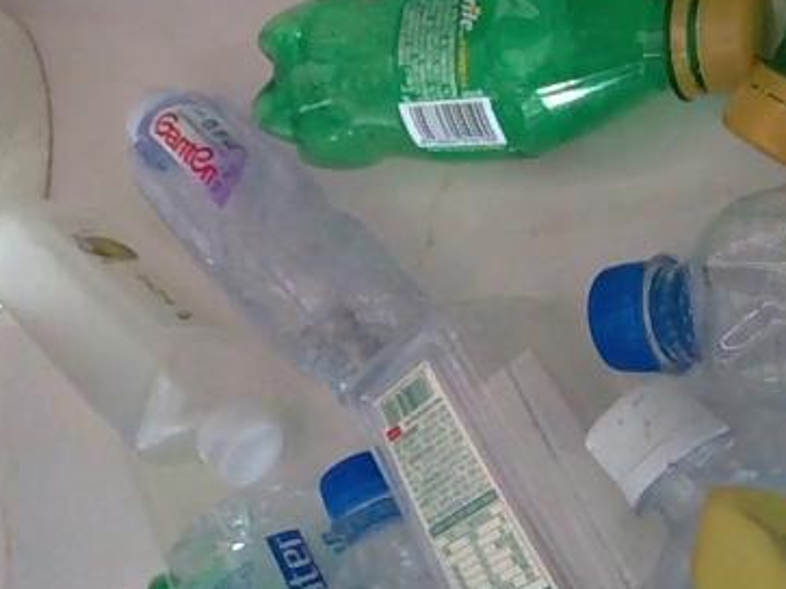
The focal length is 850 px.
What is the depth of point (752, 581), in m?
0.083
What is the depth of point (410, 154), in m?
0.274
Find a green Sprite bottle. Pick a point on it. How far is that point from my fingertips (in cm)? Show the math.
Where the fingertips would meet: at (339, 525), depth ≈ 9.4 cm
Green Sprite bottle: at (507, 57), depth ≈ 23.2 cm
Forward = object depth − fingertip depth = 23.2 − 9.4 = 13.8 cm
Right of the fingertips ≈ 4.8 cm
Down from the fingertips ≈ -7.8 cm
Total distance = √(forward² + right² + down²) = √(13.8² + 4.8² + (-7.8)²) = 16.6 cm
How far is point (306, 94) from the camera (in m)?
0.282
